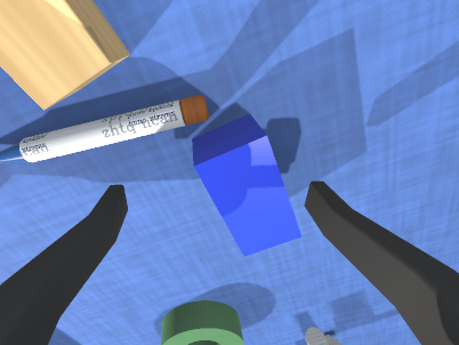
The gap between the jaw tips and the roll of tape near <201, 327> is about 12.5 centimetres.
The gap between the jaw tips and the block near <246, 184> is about 1.6 centimetres.
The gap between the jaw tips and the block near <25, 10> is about 9.4 centimetres.
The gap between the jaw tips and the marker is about 5.8 centimetres.
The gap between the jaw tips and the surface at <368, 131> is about 8.8 centimetres.
